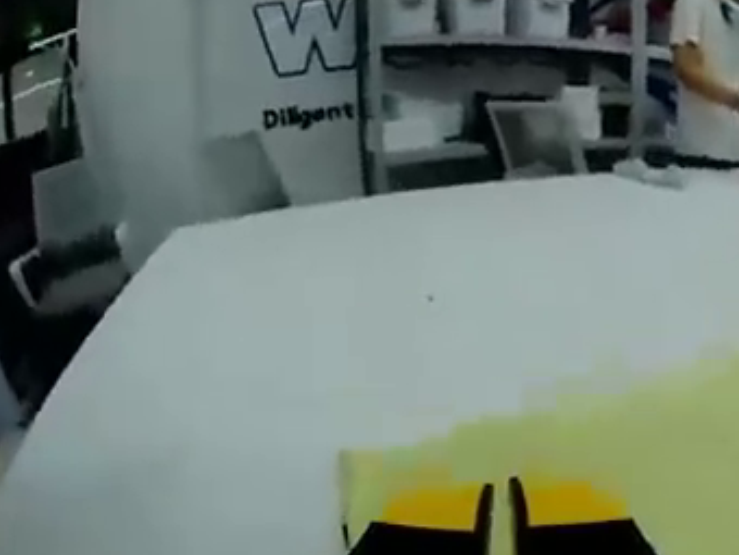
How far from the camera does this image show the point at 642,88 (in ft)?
6.77

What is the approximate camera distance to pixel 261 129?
8.181 ft

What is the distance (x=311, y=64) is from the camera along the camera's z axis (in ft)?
7.92

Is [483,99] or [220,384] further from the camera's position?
[483,99]

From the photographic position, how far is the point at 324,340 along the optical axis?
0.48m

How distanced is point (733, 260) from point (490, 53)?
242.6cm

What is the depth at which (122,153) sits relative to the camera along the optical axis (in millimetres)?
2120

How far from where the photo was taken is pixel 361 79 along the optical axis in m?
2.48

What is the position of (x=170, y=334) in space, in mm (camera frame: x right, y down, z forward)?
(-255, 69, 543)

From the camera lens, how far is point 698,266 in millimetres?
520

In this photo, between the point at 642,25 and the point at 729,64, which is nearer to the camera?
the point at 729,64

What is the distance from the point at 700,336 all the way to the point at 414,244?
0.46 m

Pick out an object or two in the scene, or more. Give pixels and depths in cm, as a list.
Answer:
- person (727, 55): 107.1 cm
- pale yellow garment (661, 501): 21.9 cm
- white worktop (444, 303): 52.8 cm

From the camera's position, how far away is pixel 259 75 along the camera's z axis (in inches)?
93.94

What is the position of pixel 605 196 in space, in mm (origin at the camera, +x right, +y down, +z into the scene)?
(514, -182, 914)

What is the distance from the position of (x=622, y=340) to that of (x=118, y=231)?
185.7 centimetres

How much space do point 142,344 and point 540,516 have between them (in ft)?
1.80

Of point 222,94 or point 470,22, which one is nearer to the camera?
point 470,22
